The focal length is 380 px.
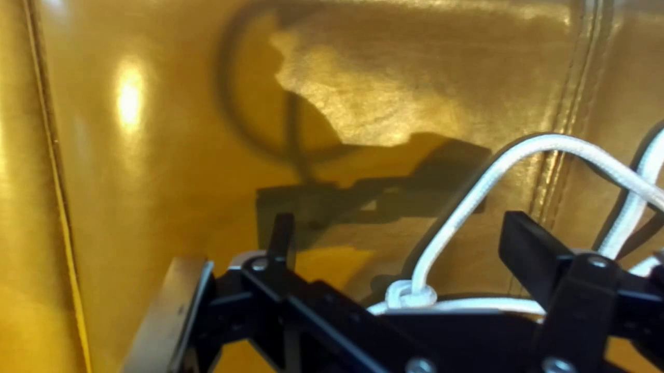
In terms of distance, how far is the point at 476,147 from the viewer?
0.537 feet

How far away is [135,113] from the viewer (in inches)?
6.24

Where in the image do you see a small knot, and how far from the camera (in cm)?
(410, 295), 18.0 cm

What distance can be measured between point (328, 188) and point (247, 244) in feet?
0.151

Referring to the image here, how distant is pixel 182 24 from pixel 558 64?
0.151 metres

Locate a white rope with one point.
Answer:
(467,202)

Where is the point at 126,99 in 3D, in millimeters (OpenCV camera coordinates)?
(-84, -36, 157)

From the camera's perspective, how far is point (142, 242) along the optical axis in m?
0.175

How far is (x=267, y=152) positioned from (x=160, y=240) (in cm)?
6.6

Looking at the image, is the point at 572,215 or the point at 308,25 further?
the point at 572,215

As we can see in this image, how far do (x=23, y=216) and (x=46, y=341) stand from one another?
0.066 meters

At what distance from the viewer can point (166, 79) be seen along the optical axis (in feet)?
0.507

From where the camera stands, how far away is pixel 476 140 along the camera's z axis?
0.535 feet

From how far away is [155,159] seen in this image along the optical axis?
16.4 centimetres

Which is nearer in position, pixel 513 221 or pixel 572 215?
pixel 513 221

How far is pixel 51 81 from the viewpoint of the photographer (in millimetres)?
154

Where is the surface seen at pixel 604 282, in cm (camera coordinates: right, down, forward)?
(7.1, 2.5, 9.9)

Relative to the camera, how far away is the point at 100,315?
7.34 inches

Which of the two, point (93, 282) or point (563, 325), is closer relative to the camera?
point (563, 325)
